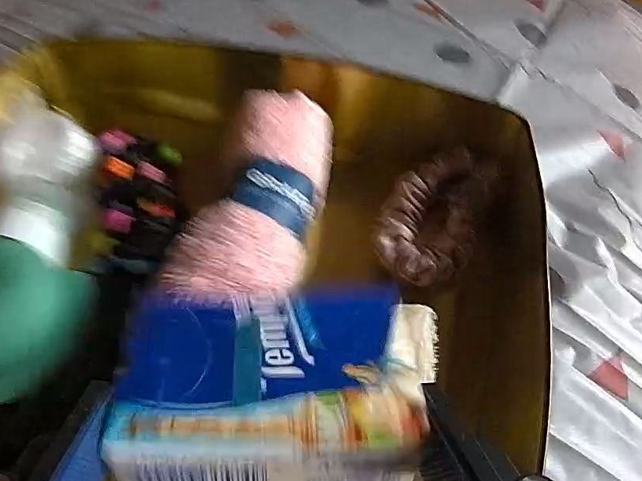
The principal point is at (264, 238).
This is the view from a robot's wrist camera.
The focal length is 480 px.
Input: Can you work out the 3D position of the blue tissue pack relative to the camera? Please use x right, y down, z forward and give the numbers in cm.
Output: (-0.4, 2.1, 10.9)
